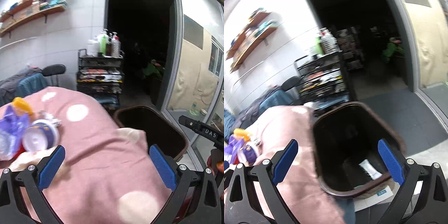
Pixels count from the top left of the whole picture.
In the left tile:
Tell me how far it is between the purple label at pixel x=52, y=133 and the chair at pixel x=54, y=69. 113.1 centimetres
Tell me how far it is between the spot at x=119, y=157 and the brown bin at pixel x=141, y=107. 34.7 centimetres
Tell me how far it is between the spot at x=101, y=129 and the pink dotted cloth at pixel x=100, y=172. 11.1 centimetres
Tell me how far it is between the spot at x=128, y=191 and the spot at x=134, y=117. 39.2 centimetres
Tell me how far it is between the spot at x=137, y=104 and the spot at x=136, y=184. 189.1 centimetres
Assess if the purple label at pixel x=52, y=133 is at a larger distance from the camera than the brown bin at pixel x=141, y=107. No
